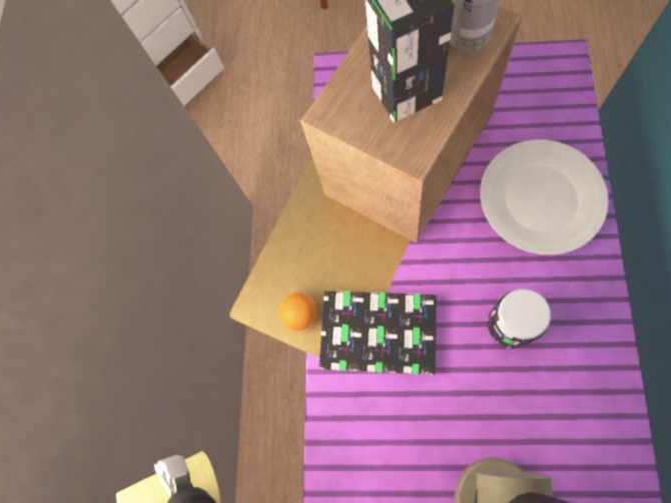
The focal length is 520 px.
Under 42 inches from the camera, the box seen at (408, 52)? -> Yes.
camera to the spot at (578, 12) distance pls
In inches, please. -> 78.5 inches.
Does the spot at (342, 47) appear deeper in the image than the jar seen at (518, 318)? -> Yes.
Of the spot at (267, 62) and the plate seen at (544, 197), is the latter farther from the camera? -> No.
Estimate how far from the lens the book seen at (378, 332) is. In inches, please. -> 34.4 inches.
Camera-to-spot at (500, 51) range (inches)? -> 29.0 inches.
